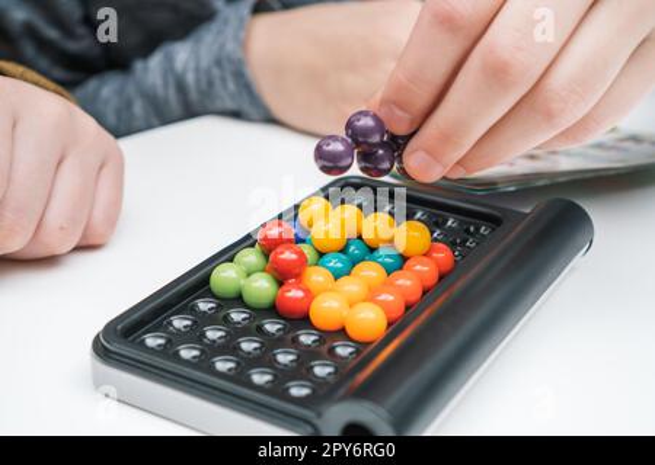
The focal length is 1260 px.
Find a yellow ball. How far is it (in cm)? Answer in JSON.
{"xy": [412, 239], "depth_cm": 40.5}
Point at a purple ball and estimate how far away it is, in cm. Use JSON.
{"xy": [366, 128], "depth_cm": 39.6}
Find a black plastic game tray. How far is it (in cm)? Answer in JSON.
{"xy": [338, 369], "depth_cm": 34.6}
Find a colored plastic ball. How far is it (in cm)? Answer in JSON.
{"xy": [366, 323], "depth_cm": 36.2}
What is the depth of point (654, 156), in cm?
48.6
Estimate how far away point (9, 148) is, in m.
0.417
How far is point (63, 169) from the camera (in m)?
0.436
